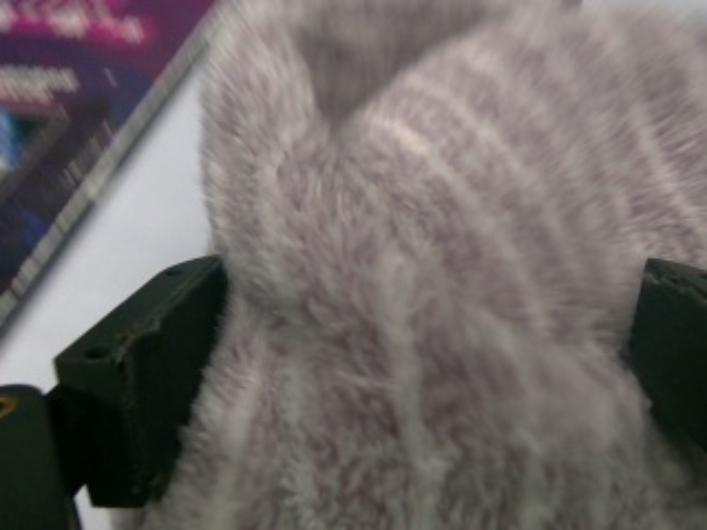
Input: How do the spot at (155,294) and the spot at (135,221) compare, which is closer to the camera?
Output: the spot at (155,294)
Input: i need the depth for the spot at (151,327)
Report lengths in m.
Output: approx. 0.074 m
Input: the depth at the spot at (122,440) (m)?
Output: approx. 0.068 m
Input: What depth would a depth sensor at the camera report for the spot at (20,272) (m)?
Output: approx. 0.151 m
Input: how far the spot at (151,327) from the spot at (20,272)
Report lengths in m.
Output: approx. 0.104 m
